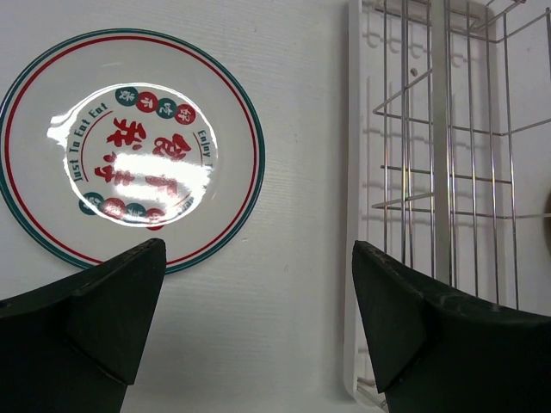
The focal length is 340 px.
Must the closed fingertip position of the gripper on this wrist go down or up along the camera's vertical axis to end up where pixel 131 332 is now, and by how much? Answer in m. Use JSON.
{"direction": "down", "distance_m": 0.025}

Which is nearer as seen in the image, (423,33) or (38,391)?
(38,391)

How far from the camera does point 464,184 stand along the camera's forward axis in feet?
1.28

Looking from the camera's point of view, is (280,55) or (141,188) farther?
(280,55)

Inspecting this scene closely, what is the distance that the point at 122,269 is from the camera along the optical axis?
10.8 cm

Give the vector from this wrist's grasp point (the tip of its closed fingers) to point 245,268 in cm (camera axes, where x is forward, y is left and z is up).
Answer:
(16.1, 1.6, -3.7)

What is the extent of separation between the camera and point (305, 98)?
0.34m

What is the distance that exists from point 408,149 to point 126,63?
0.931ft

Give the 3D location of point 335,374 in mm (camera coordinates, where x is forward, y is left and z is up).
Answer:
(325, -64, -160)

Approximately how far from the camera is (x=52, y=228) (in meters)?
0.25

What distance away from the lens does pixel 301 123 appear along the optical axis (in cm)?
34.1

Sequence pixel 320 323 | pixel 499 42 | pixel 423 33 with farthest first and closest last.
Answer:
pixel 499 42, pixel 423 33, pixel 320 323

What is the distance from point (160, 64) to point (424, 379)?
0.962 feet

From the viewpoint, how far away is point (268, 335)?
31.0 centimetres

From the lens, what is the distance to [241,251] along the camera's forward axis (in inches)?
12.23

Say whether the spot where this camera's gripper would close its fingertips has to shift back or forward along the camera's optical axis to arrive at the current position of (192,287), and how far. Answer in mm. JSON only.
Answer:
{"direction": "forward", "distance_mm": 146}

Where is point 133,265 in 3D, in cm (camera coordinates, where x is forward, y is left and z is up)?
(11.6, 4.7, -1.9)

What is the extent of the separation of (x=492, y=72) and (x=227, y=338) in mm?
449

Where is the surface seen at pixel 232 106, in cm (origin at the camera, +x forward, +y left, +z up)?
(29.6, 3.2, 9.1)

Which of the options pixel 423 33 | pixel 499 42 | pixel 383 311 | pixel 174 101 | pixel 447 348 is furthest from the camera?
pixel 499 42

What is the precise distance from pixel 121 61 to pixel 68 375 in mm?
266

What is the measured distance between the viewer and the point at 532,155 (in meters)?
0.43

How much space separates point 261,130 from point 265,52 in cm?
9.8

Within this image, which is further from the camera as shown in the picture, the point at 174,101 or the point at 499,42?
the point at 499,42

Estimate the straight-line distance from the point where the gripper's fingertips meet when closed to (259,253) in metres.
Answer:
0.17

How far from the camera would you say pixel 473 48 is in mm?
418

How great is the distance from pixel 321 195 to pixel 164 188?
151 millimetres
